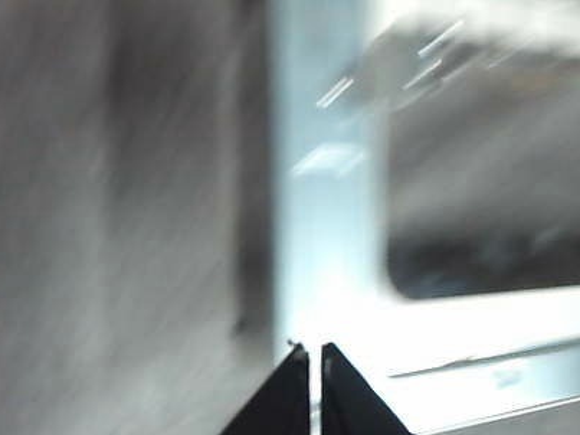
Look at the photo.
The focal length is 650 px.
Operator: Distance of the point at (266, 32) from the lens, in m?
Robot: Its depth is about 0.218m.
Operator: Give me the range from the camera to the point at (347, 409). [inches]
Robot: 3.7in or so.
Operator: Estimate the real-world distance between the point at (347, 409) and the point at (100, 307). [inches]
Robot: About 4.8in apart.
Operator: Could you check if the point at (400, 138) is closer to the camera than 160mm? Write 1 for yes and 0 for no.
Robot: 0
